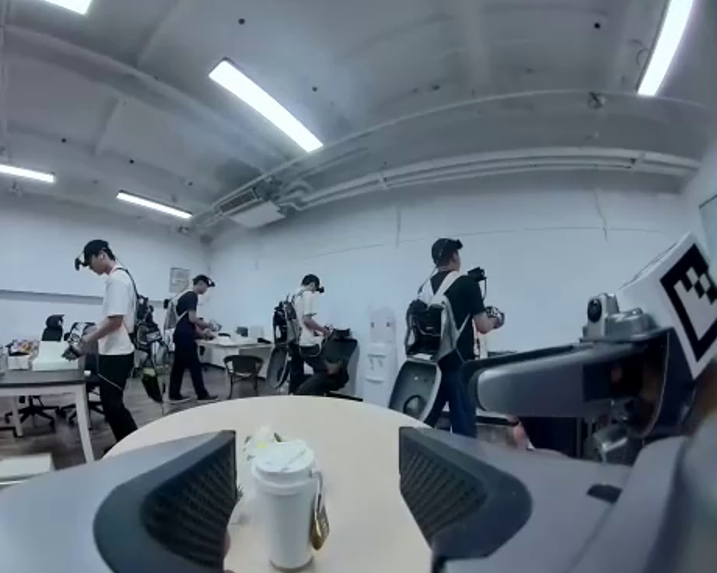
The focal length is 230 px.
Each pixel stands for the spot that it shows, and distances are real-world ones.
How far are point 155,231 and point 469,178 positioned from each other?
5.395 m

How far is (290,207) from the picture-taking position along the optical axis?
3792 mm

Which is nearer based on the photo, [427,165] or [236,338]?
[427,165]

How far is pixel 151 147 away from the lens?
224.8 centimetres

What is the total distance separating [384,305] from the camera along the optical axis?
9.742 ft

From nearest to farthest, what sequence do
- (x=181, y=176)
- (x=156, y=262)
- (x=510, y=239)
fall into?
(x=510, y=239) < (x=181, y=176) < (x=156, y=262)

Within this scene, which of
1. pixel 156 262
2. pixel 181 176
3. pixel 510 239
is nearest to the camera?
pixel 510 239

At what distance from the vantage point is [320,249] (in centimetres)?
356.7

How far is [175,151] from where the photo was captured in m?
2.477

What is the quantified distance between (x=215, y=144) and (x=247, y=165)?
63.0 cm

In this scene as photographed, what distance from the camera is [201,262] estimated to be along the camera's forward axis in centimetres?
470.2

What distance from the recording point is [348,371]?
9.136 ft

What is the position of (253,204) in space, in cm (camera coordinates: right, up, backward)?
(-161.9, 133.8, -344.4)

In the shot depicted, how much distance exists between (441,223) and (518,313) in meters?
1.368

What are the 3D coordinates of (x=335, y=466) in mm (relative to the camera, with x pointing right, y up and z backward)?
(-44, -438, -472)

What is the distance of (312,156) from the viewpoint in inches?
120.67

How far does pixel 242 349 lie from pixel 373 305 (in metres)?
2.019

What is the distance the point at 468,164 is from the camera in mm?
2461

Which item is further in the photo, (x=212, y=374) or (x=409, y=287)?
(x=212, y=374)

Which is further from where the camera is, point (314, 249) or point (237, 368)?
point (314, 249)

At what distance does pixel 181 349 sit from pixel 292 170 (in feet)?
9.585

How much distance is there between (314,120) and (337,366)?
2.963 m

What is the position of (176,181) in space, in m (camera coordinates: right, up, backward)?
(-2.862, 1.834, -3.061)
